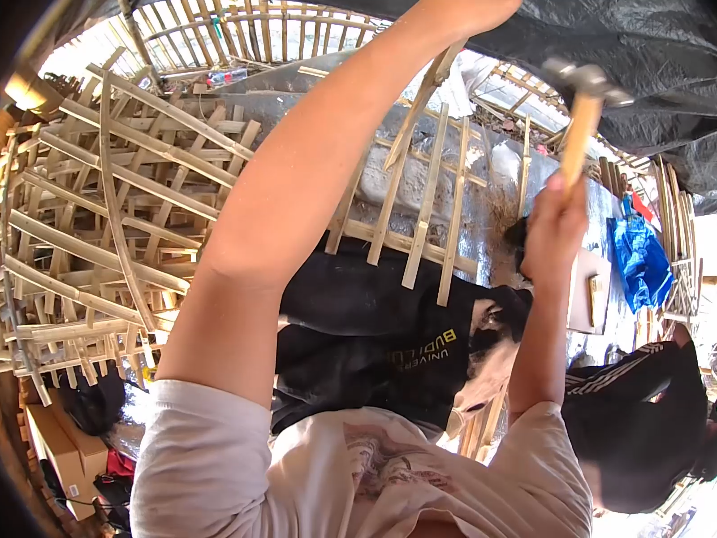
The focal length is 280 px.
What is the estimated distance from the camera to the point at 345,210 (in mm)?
508

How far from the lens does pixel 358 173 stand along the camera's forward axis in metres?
0.542

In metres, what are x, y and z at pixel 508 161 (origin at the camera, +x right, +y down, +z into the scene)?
(0.460, -0.340, 0.720)

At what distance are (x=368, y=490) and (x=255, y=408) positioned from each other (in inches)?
5.70

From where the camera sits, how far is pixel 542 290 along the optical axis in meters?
0.241

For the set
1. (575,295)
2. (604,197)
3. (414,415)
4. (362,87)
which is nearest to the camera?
(362,87)

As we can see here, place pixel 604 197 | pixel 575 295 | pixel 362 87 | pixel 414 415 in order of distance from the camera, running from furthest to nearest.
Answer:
pixel 604 197
pixel 575 295
pixel 414 415
pixel 362 87

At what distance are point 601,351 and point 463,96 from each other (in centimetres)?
116.0

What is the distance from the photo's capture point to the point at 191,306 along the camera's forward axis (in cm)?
16.4

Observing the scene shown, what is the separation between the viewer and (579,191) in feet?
0.624

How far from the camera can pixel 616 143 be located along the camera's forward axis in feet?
2.910

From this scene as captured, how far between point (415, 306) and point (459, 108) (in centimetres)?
82.3

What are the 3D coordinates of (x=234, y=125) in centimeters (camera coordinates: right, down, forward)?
(-27.7, -31.3, 49.9)

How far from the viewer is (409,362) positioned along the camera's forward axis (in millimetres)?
522

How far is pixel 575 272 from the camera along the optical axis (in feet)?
2.012

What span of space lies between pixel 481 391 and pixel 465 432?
0.955 ft

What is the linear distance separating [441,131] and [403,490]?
701mm

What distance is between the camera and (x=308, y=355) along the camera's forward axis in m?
0.454

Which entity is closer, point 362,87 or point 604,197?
point 362,87

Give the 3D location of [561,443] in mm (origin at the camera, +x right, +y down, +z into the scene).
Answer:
(249, 219, 222)

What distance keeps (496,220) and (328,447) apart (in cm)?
69.2
